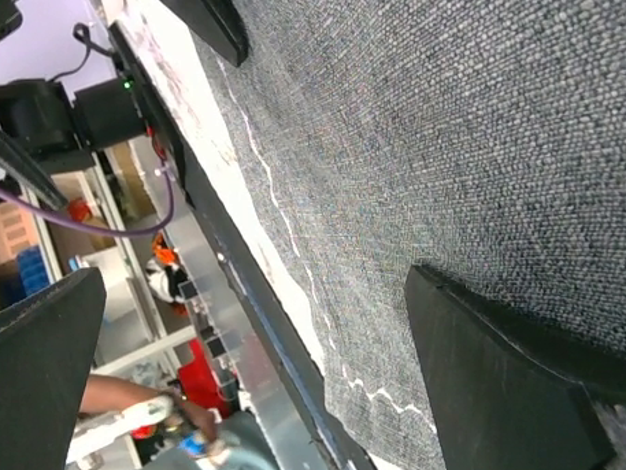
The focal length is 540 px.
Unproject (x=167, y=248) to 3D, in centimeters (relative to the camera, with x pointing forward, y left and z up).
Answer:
(228.7, 62.7, -5.8)

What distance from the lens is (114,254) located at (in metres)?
2.35

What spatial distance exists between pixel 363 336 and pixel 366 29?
0.377 feet

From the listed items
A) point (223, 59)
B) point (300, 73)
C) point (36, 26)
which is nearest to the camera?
point (300, 73)

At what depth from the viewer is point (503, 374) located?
0.09 metres

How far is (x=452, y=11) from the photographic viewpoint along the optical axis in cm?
9.5

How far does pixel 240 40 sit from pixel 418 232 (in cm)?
9.6

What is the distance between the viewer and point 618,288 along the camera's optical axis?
0.295ft

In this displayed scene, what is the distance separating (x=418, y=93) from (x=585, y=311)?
53mm

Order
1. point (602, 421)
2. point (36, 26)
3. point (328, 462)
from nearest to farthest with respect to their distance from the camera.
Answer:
1. point (602, 421)
2. point (328, 462)
3. point (36, 26)

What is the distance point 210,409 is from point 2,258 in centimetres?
173.8

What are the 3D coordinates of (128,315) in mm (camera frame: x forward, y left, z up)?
(2352, 821, -358)

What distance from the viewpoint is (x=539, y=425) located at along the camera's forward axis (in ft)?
0.26

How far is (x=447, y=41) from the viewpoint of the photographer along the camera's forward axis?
0.10 metres

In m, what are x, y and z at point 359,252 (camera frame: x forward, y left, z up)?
(0.175, -0.015, -0.006)

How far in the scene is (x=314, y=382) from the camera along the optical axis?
371 mm

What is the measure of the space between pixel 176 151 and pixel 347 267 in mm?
321

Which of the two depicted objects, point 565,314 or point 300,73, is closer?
point 565,314

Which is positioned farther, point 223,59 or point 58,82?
point 58,82

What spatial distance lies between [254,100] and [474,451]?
0.14m

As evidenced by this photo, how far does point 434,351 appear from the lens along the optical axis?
131 mm

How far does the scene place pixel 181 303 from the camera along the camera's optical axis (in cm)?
227.5

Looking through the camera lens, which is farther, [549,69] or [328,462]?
[328,462]
